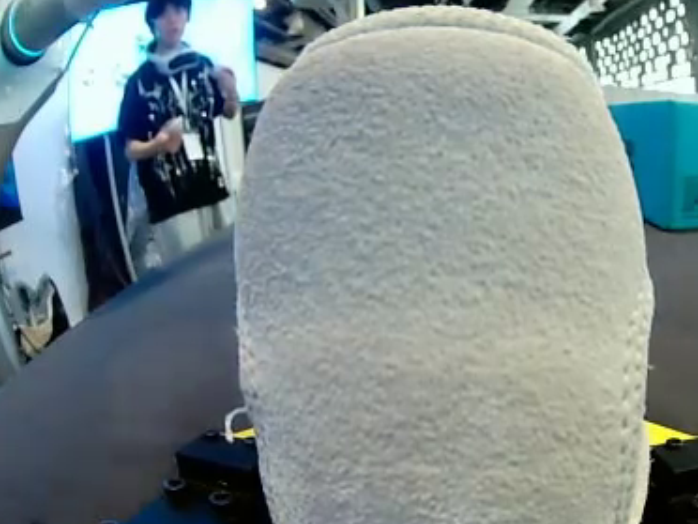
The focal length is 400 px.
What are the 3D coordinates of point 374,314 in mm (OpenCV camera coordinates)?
(3, 7, 51)

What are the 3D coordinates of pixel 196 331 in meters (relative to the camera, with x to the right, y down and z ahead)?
(-0.122, 0.051, 0.290)

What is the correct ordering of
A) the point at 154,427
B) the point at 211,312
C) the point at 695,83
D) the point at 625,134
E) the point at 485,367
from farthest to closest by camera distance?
the point at 695,83
the point at 625,134
the point at 211,312
the point at 154,427
the point at 485,367

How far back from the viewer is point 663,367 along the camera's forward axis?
13.8 cm

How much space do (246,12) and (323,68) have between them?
90.80 inches

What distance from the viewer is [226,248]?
54.5cm

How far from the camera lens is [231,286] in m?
0.383

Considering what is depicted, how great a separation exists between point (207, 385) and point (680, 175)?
44.4 cm

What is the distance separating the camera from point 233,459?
81mm

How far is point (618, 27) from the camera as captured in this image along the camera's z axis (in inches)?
190.34

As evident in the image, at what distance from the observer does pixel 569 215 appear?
0.151ft

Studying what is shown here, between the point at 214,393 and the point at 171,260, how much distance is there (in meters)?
0.396

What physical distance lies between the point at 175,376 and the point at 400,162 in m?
0.231

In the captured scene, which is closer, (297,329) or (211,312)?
(297,329)

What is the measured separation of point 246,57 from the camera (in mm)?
1918

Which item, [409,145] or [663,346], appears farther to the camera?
[663,346]

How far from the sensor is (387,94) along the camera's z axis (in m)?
0.053

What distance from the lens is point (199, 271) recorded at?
45.9 cm

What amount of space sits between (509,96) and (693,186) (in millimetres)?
401

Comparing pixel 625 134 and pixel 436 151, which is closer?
pixel 436 151

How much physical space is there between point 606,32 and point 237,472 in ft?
25.458

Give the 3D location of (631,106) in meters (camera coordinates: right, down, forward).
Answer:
(0.312, -0.189, 0.345)

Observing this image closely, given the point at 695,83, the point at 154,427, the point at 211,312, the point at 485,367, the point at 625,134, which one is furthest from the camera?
the point at 695,83
